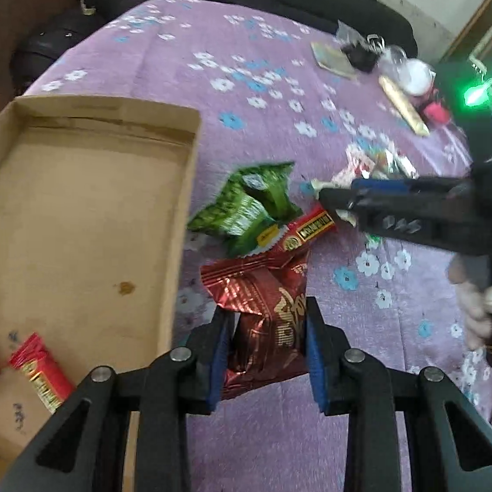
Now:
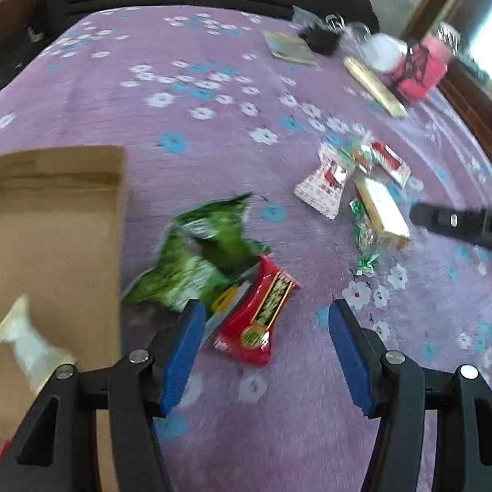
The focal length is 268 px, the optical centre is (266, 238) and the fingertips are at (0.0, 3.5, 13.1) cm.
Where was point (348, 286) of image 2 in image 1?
[361, 255]
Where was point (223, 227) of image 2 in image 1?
[272, 183]
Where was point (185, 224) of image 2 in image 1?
[242, 175]
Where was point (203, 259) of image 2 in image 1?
[255, 199]
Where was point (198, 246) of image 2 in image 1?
[251, 193]
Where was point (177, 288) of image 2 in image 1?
[233, 217]
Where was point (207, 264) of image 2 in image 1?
[258, 203]
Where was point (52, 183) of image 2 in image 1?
[124, 130]
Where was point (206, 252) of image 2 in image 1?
[257, 198]
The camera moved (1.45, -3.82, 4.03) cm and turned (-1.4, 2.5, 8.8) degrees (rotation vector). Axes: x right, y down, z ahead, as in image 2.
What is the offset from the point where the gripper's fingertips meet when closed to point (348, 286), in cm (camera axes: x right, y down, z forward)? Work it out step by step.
In image 1: (361, 255)
Lens distortion: small
With the camera's turn undone = (361, 255) rotated by (1.4, -2.5, -8.8) degrees = (349, 235)
Disparity in y = 235 − 286 = -51 px
Pixels from centre = 235 − 238 = -3 px
Depth = (focal length × move down − pixels from centre × move ahead) / disparity = (268 × (-3.82) − (-3) × 4.03) / (-51) = (-1023.76 − (-12.09)) / (-51) = -1011.67 / (-51) = 19.8 cm
Right of the camera ≈ 6.3 cm
Down from the camera ≈ 3.7 cm
From the fingertips = (right, down, depth) − fingertips = (6.3, 3.7, 19.8) − (0.0, 3.5, 13.1) = (6.3, 0.2, 6.7) cm
Would closing now pinch that exact spot? no
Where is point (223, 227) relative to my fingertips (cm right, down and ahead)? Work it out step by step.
In image 1: (272, 183)
Lens distortion: small
With the camera's turn undone = (272, 183) rotated by (1.4, -2.5, -8.8) degrees = (251, 177)
Disparity in y = 177 − 227 = -50 px
Pixels from centre = 177 − 238 = -61 px
Depth = (focal length × move down − pixels from centre × move ahead) / disparity = (268 × (-3.82) − (-61) × 4.03) / (-50) = (-1023.76 − (-245.83)) / (-50) = -777.93 / (-50) = 15.6 cm
Right of the camera = (x − centre x) × depth / focal length = (223 − 266) × 15.6 / 268 = -2.5 cm
Down from the camera = (y − centre y) × depth / focal length = (227 − 238) × 15.6 / 268 = -0.6 cm
From the fingertips = (right, down, depth) − fingertips = (-2.5, -0.6, 15.6) − (0.0, 3.5, 13.1) = (-2.5, -4.1, 2.5) cm
Would closing now pinch that exact spot? no
